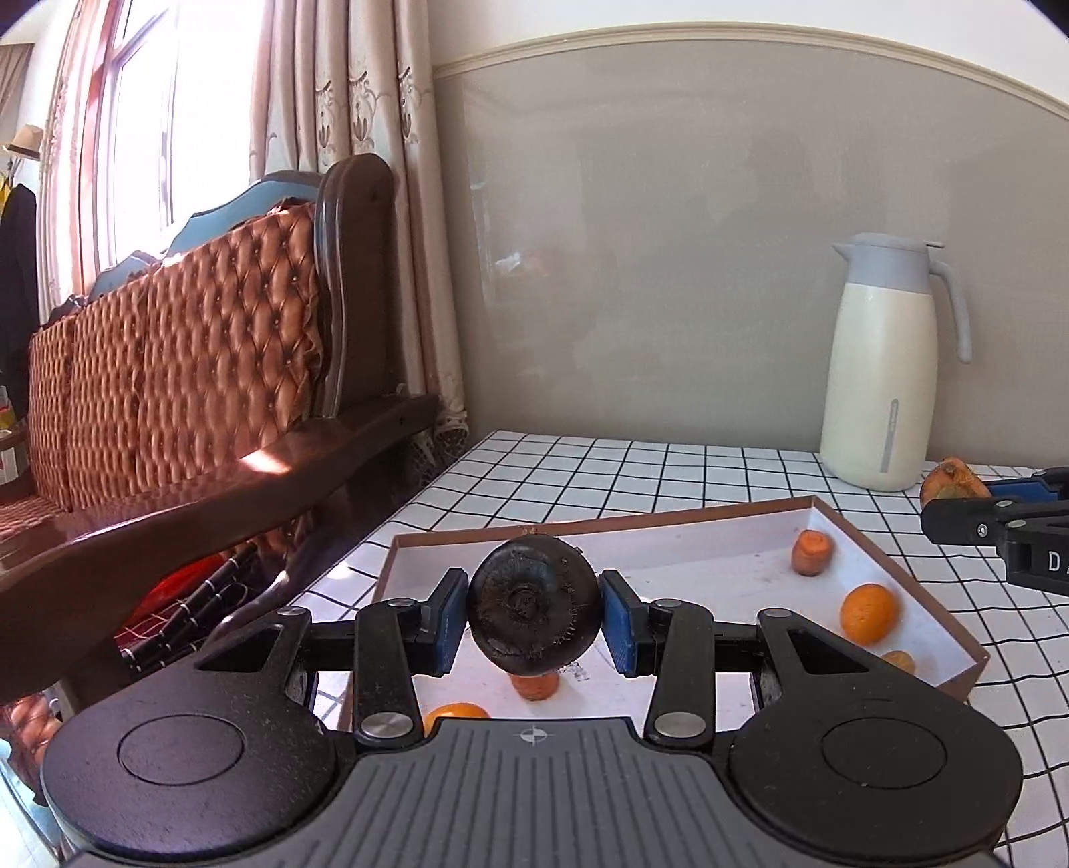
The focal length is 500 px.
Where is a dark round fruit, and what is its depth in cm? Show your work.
Pixel: (533, 615)
Opposite edges: (512, 540), (556, 670)
Apparent size = sqrt((556 - 512)**2 + (670 - 540)**2) = 137 px
Actual size ~ 3.9 cm
Distance = focal length * actual size / apparent size = 500 * 3.9 / 137 = 14.2 cm
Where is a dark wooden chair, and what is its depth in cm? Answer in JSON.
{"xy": [221, 334], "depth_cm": 59.2}
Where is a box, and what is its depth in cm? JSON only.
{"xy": [896, 568], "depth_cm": 26.2}
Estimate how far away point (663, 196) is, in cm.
54.7
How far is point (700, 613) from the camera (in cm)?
9.7
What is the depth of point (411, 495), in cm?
68.5
